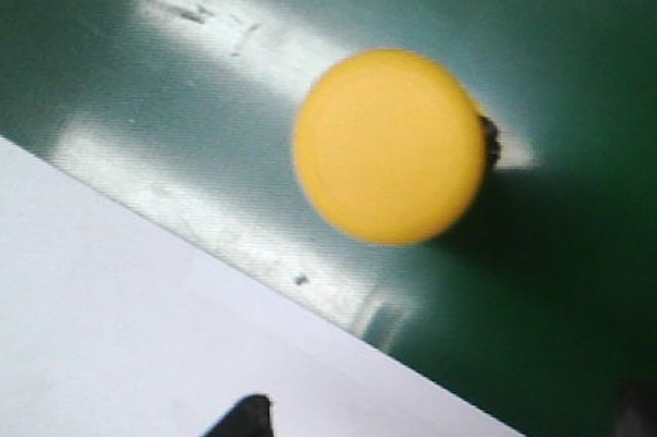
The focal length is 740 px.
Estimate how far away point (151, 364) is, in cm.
30.0
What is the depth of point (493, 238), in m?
0.216
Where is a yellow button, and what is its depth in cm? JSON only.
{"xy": [389, 153], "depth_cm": 9.8}
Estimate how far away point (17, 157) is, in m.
0.301
